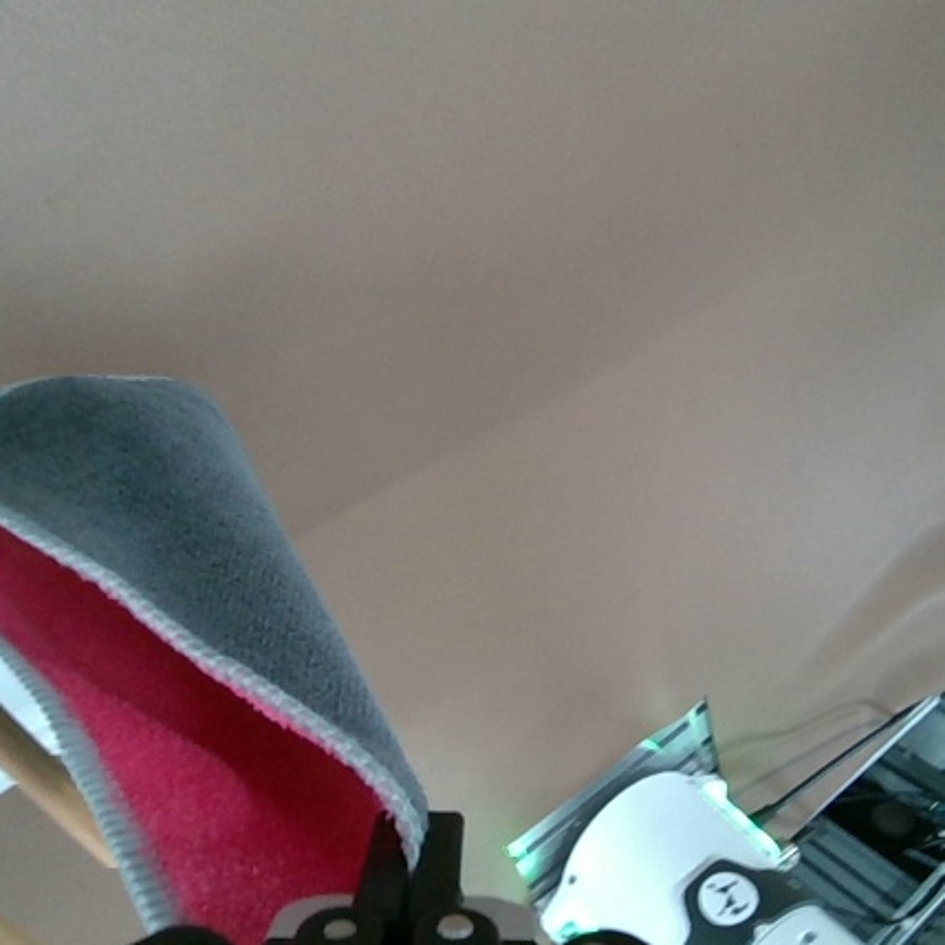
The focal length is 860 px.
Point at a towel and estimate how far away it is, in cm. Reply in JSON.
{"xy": [100, 523], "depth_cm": 17.7}
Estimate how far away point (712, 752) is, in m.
0.709
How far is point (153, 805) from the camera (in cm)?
16.6
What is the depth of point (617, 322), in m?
0.496
